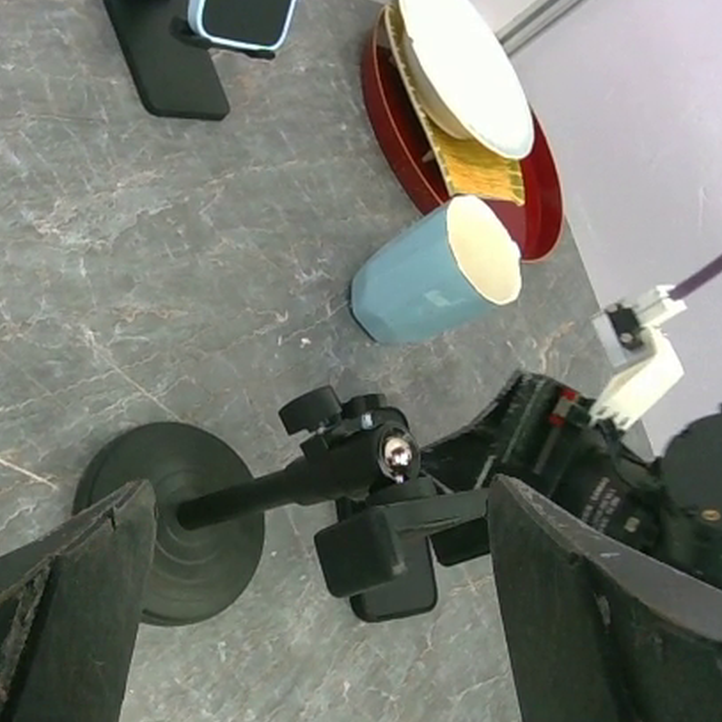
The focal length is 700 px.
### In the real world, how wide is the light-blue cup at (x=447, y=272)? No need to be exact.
3 inches

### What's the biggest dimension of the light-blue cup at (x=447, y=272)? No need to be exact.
5 inches

